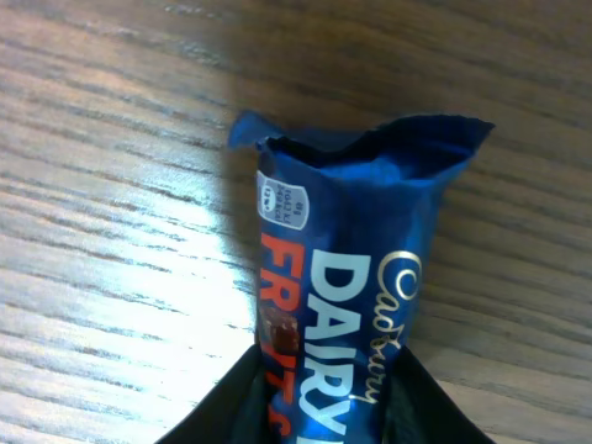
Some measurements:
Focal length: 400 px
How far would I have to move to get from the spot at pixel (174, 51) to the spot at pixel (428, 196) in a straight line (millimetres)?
50
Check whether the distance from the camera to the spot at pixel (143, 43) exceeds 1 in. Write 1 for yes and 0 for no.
1
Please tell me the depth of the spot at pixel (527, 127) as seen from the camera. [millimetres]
71
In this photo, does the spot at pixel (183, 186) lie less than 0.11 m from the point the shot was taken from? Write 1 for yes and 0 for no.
1
